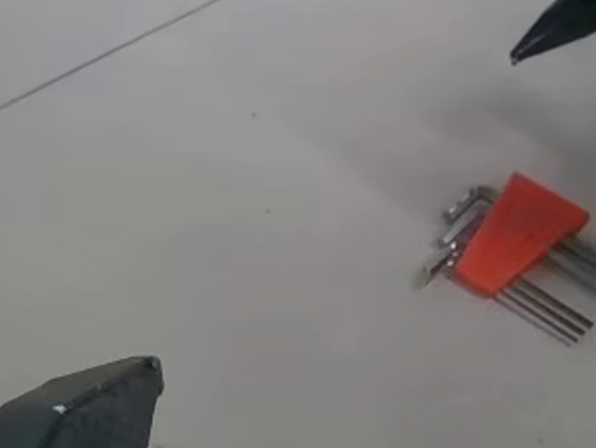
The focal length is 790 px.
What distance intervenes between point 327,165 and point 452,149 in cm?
4.7

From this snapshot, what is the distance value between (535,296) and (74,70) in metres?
0.204

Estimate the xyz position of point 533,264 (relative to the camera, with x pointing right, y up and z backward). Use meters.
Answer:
(0.076, -0.013, -0.247)

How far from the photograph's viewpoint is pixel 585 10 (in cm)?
27.0

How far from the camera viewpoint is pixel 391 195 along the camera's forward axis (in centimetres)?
27.3

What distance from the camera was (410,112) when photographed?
304 mm

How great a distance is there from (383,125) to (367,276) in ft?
0.245

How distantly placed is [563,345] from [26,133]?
0.676 feet

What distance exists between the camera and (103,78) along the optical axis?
1.062ft

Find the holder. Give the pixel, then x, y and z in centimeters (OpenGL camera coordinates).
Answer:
(517,230), at (7.2, -0.2, -25.3)

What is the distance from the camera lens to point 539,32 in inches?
10.99

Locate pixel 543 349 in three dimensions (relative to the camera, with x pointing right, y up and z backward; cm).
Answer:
(7.4, -3.8, -22.7)

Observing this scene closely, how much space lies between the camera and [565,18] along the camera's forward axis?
27.3cm

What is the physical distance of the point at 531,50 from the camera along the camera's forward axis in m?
0.284

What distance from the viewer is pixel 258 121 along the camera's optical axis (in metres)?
0.301
